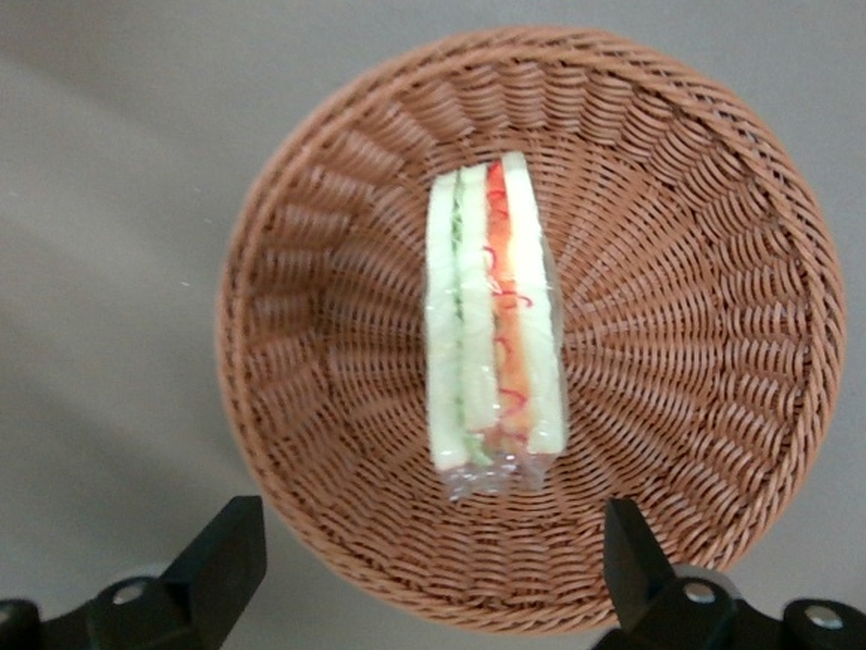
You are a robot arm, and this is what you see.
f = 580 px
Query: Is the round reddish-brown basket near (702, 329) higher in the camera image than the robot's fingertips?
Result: Yes
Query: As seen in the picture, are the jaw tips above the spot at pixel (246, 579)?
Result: Yes
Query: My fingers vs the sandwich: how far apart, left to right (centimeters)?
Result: Right by 1.8cm
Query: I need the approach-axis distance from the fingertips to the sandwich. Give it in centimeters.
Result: Around 6.9cm
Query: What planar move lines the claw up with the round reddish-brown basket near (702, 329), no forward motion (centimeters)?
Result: Right by 12.9cm, then up by 2.4cm
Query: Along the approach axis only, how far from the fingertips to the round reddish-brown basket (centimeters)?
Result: Around 14.6cm
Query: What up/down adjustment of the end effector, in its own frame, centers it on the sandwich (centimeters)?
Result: Up by 4.4cm
